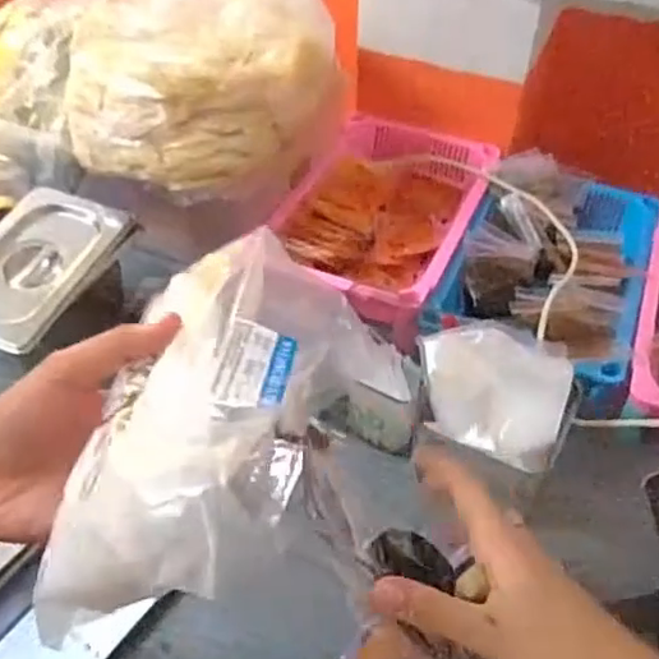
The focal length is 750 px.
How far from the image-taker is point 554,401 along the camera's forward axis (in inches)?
24.03

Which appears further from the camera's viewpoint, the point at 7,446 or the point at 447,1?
the point at 447,1

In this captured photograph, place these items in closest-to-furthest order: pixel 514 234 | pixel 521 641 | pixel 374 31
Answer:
pixel 521 641, pixel 514 234, pixel 374 31

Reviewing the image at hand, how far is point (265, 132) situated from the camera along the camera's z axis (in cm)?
70.5

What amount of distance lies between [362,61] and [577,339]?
0.440 m

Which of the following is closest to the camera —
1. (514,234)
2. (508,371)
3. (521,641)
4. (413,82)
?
(521,641)

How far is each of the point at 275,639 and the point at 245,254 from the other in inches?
12.04

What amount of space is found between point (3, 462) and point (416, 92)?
0.724m

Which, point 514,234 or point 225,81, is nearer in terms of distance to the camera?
point 225,81

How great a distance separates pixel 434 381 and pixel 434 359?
0.018 meters

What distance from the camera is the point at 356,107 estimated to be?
0.933 m

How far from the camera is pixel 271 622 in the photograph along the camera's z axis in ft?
1.746

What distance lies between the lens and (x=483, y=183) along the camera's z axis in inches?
33.78

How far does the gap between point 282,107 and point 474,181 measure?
0.886 ft

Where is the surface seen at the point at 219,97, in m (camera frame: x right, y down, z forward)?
(-0.097, -0.206, 0.666)

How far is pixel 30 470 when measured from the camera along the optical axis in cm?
33.8

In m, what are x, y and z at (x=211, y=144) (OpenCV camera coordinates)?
(-0.107, -0.169, 0.687)

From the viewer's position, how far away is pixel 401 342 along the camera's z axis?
73.1 centimetres

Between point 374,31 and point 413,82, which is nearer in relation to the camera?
point 413,82

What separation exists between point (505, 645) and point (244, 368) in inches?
5.94

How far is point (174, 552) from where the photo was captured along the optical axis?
24.8 cm

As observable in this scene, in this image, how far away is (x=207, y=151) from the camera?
0.689 meters

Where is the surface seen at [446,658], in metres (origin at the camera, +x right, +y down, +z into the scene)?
(0.048, 0.132, 0.300)
